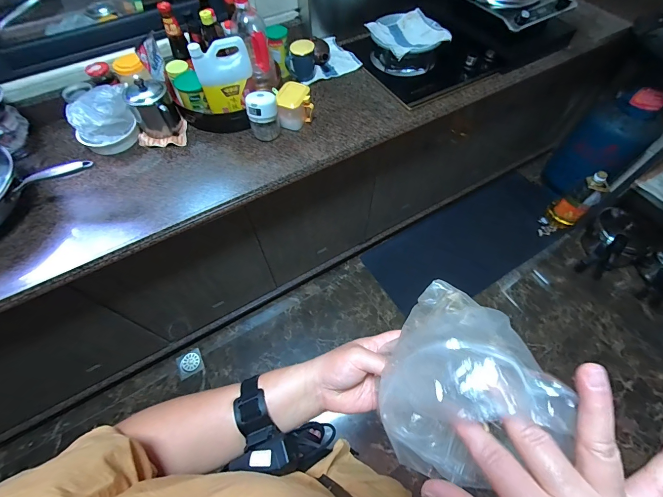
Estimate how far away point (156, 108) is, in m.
0.849
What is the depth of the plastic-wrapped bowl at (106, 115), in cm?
90.3
